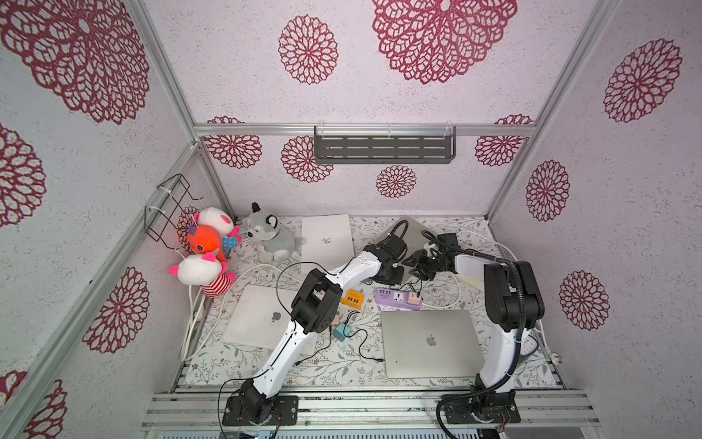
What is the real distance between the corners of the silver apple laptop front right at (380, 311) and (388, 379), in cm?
21.6
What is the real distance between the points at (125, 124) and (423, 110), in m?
0.855
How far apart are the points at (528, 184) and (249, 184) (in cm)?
110.1
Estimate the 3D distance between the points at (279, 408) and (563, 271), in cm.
95.6
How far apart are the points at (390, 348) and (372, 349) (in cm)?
5.8
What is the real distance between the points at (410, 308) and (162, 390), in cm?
81.7
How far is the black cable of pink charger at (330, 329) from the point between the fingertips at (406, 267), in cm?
36.4
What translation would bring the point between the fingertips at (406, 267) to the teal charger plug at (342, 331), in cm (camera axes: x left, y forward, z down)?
23.5, -16.5, 19.2
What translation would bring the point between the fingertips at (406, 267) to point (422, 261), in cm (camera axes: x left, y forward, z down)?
-3.5, -9.7, -2.7
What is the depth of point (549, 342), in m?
0.927
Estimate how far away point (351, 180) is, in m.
1.144
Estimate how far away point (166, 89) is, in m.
0.820
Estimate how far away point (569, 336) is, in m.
0.846
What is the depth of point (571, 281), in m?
0.836
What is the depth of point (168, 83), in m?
0.808
